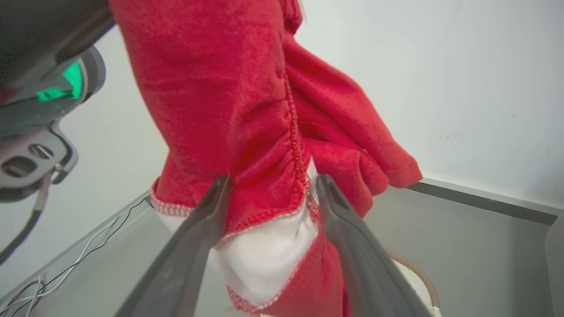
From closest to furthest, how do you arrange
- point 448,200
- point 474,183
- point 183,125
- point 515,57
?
point 183,125
point 515,57
point 474,183
point 448,200

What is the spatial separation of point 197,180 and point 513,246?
2.336ft

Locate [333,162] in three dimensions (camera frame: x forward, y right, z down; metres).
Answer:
(0.117, 0.028, -0.008)

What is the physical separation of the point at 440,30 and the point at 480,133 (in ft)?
0.766

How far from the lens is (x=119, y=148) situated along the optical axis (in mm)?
695

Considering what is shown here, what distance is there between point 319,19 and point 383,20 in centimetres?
15.6

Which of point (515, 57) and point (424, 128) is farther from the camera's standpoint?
point (424, 128)

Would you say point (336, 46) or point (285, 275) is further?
point (336, 46)

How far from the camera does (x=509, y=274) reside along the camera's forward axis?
43.7 centimetres

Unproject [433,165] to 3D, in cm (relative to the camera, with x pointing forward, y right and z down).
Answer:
(55.8, 40.1, -2.8)

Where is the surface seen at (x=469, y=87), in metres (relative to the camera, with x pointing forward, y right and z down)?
(0.415, 0.379, -0.180)

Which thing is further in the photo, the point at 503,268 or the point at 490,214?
the point at 490,214

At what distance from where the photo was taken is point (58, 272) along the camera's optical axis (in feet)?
2.049

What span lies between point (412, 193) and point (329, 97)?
2.212ft

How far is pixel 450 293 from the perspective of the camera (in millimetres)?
447

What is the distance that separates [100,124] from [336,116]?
2.607 feet

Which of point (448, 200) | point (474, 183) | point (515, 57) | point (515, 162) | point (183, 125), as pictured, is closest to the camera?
point (183, 125)

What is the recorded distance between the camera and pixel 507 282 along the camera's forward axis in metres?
0.427

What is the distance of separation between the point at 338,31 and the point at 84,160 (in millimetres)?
803

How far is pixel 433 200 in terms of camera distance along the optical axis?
24.48 inches

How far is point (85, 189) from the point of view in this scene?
2.128ft

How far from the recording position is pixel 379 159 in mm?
121

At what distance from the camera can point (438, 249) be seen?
52.1cm
